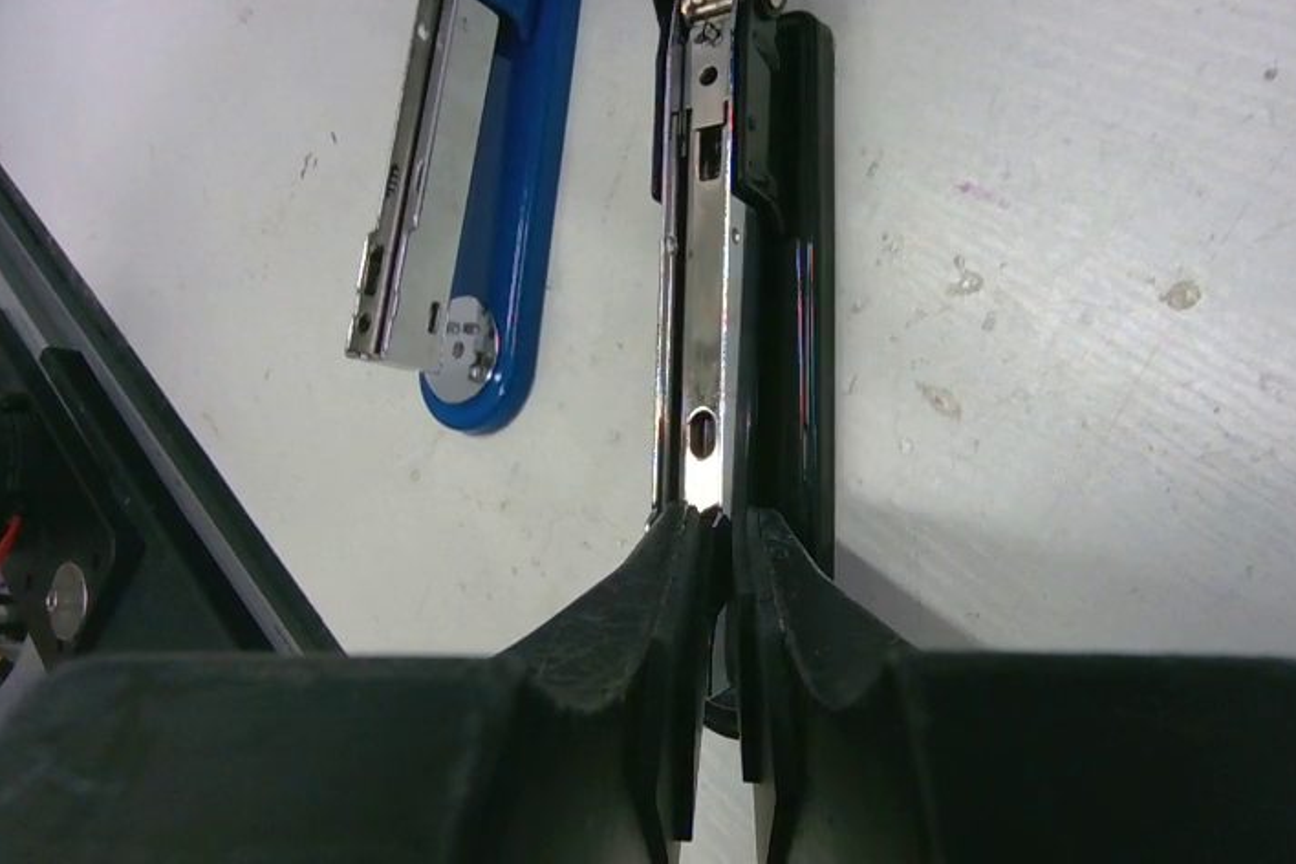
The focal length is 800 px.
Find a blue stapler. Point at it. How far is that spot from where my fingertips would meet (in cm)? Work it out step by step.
Where the fingertips would meet: pixel (722, 521), depth: about 14.9 cm
Blue stapler: pixel (451, 279), depth: about 19.7 cm
Forward = object depth - fingertip depth = 19.7 - 14.9 = 4.8 cm
Right of the fingertips: about -6.9 cm
Down from the fingertips: about -5.4 cm
Total distance = sqrt(forward^2 + right^2 + down^2) = sqrt(4.8^2 + (-6.9)^2 + (-5.4)^2) = 10.0 cm
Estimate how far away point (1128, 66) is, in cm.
14.3
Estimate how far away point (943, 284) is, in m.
0.156
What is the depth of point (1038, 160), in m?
0.149
